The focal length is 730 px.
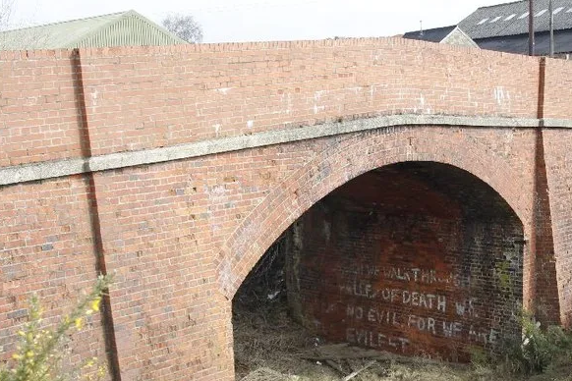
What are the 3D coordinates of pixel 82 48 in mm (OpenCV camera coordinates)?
(-1622, -1126, 5973)

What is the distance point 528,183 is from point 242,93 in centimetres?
543

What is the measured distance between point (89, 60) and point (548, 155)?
727 cm

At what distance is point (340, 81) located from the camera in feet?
26.3

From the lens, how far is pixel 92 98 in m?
5.94

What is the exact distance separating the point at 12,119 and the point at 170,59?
1491 millimetres

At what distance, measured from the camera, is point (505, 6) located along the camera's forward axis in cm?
3764

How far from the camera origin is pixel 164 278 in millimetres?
6320

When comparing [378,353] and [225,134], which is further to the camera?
[378,353]

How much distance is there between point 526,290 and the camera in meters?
10.7

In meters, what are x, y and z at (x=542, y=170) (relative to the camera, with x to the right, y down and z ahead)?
(3.78, -0.30, 10.65)

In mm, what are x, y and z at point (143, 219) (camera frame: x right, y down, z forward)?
(-1200, 249, 6227)

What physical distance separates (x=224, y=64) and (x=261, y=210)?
1.43 m

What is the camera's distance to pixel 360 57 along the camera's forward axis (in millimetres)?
8264

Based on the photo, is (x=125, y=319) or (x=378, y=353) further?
(x=378, y=353)

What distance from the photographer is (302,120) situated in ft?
24.8

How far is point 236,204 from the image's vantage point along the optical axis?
6907mm

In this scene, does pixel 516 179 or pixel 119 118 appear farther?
pixel 516 179

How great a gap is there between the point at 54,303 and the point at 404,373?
6.37 metres

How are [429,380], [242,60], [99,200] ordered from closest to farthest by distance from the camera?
1. [99,200]
2. [242,60]
3. [429,380]

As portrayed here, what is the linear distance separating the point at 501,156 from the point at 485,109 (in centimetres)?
77

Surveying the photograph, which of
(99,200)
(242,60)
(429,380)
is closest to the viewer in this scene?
(99,200)

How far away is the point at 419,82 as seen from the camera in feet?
29.5
